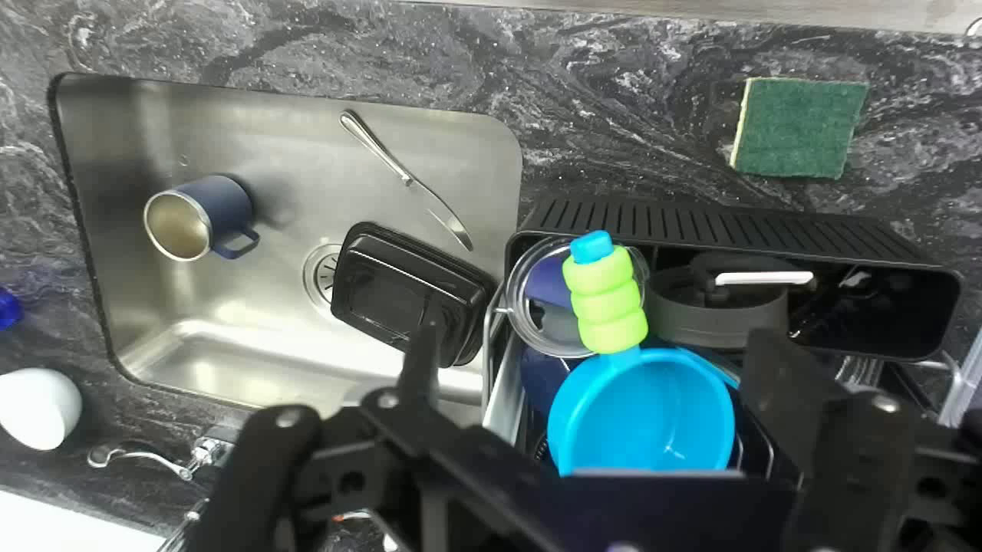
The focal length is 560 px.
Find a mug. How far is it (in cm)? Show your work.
Location: (199, 213)
Opposite edges: (187, 183), (209, 249)
Size in pixels = sqrt((209 - 187)**2 + (249 - 183)**2) = 70 px
Actual size ~ 8.3 cm
Distance from the camera = focal length * actual size / size in pixels = 560 * 8.3 / 70 = 66.4 cm
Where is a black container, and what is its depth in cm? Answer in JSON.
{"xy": [407, 286], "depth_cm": 70.8}
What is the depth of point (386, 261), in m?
0.700
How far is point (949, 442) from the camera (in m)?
0.112
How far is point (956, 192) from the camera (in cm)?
44.8
